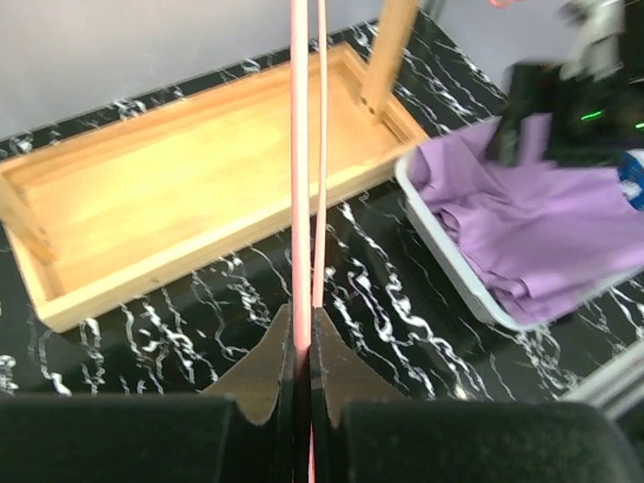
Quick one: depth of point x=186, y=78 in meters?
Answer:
approx. 0.764 m
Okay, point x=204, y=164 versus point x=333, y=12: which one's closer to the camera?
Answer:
point x=204, y=164
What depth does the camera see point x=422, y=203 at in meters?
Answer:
approx. 0.565 m
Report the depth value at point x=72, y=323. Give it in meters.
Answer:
approx. 0.545 m
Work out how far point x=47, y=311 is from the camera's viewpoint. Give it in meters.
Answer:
approx. 0.506 m
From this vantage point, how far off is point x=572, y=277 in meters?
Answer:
approx. 0.499 m
